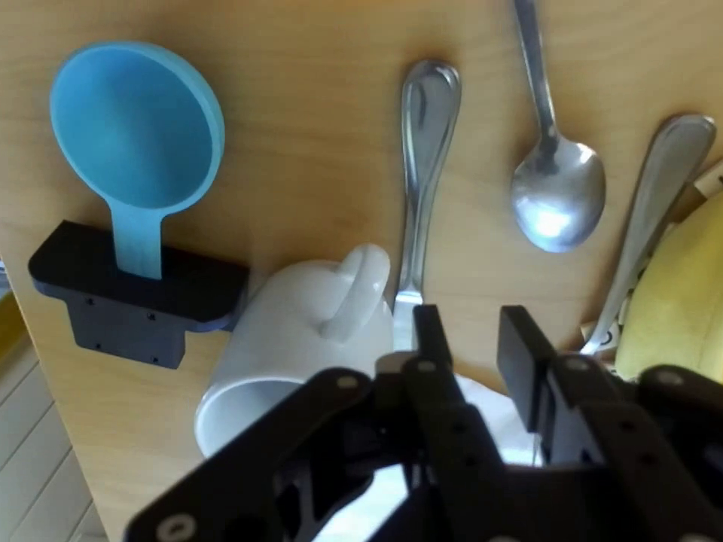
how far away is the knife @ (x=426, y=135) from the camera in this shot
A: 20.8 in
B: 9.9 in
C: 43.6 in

B

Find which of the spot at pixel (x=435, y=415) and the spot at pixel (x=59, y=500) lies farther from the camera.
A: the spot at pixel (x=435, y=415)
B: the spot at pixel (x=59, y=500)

B

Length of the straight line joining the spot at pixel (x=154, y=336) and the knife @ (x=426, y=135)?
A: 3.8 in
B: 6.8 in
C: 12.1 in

B

